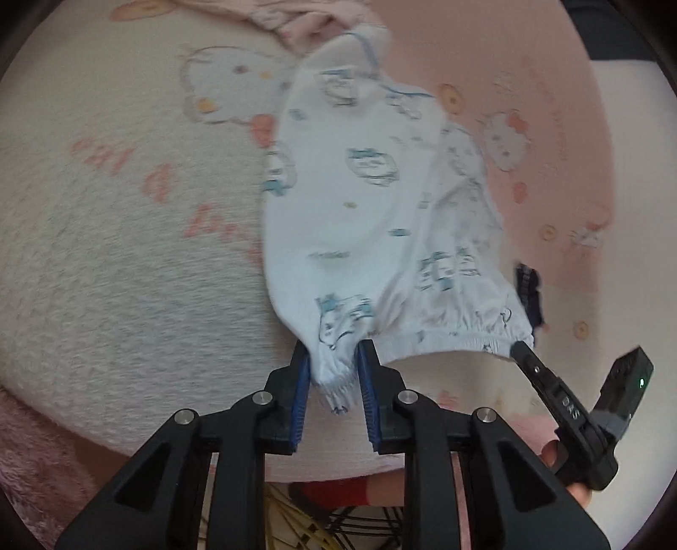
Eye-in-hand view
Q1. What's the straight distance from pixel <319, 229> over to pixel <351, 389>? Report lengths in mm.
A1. 85 millimeters

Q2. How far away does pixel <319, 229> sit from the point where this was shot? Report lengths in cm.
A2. Around 14.1 centimeters.

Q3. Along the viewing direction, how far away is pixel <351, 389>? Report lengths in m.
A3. 0.109 meters or so.

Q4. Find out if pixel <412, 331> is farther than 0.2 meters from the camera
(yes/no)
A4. no

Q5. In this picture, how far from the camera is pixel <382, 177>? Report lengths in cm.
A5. 16.7 centimeters from the camera.

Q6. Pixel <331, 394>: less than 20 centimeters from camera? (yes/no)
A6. yes

